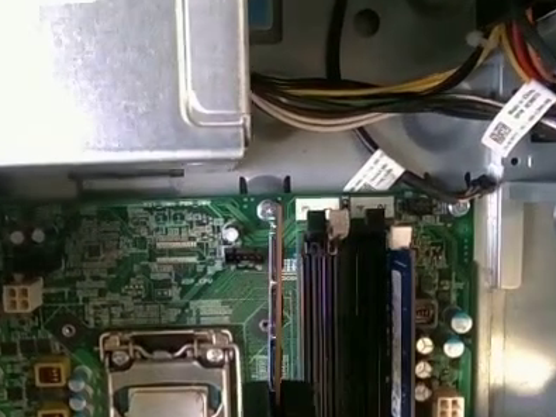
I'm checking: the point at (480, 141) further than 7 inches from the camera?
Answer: Yes.
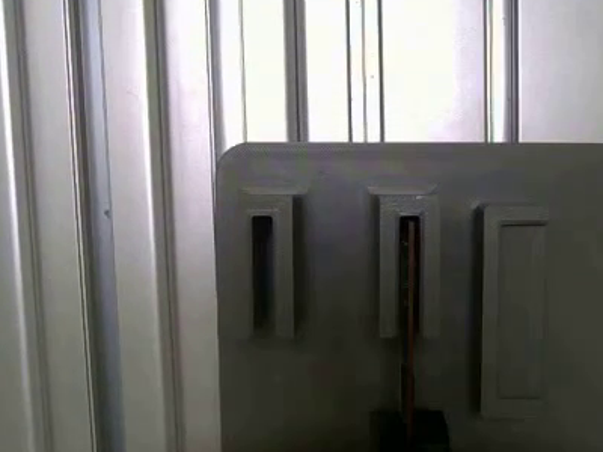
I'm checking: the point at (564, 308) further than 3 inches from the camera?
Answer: Yes.
